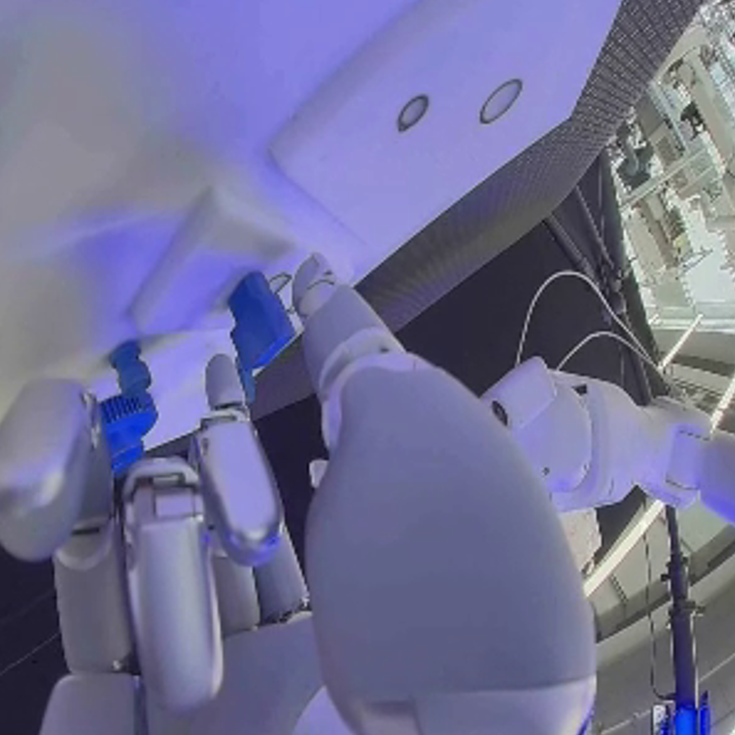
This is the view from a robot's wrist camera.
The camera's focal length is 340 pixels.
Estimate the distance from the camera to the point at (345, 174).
~107 millimeters.
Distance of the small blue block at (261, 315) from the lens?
~118 millimeters.
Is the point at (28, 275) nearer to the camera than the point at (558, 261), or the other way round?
The point at (28, 275).
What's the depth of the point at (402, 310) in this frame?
~478 millimeters.
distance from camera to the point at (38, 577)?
~400 millimeters.
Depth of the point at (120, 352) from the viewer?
~109 millimeters.
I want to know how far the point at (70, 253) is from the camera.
~62 millimeters.
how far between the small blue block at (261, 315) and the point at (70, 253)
~67 millimeters.
